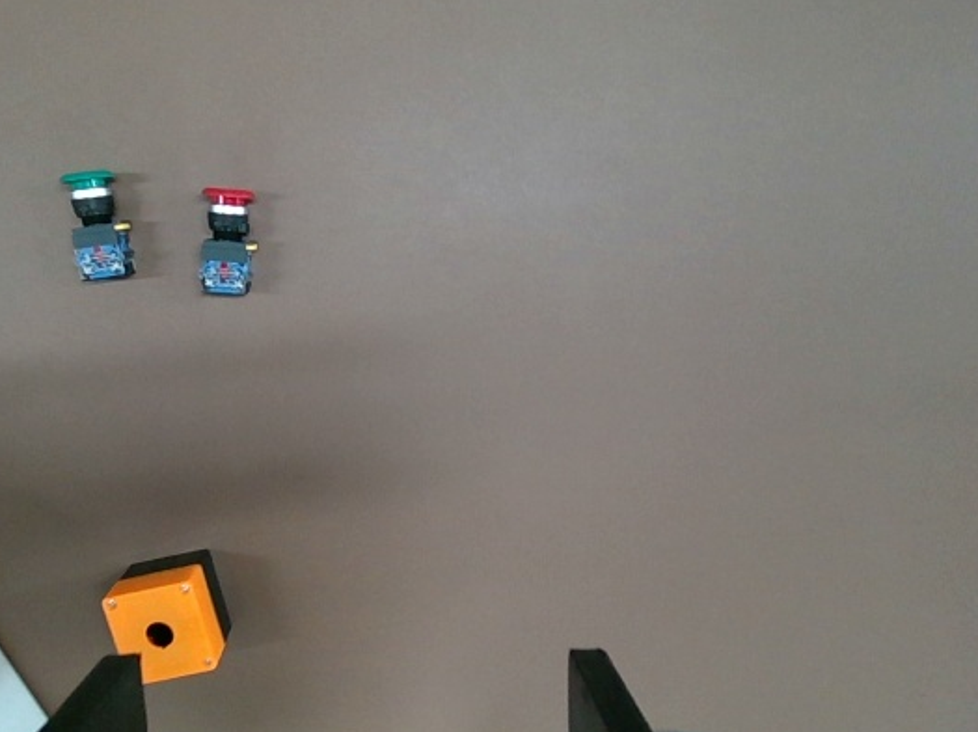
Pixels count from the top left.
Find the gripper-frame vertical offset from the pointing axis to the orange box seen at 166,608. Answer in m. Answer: 0.146 m down
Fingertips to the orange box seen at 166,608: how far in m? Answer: about 0.444 m
